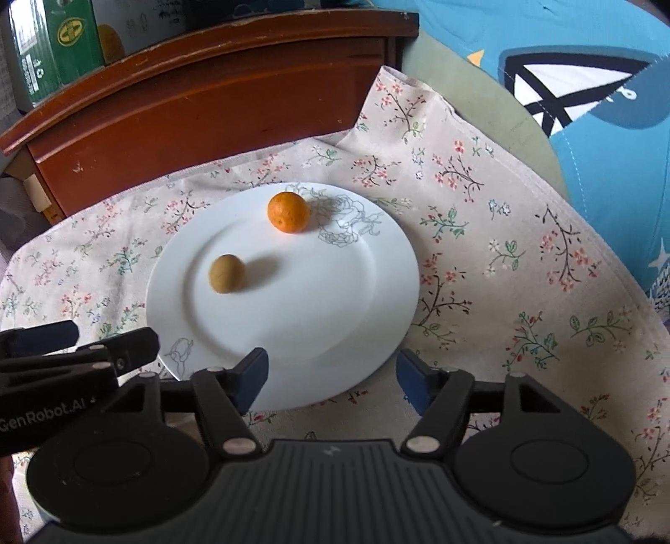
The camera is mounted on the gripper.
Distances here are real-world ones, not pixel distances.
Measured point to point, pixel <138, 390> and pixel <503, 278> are 23.3cm apart.
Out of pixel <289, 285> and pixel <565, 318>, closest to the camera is pixel <565, 318>.
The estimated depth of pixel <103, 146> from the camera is 25.6cm.
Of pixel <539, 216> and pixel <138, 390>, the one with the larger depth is pixel <539, 216>.
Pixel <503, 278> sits 21.0cm from the camera.
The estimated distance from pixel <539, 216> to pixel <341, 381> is 16.5cm.
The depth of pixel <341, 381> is 17.2cm.
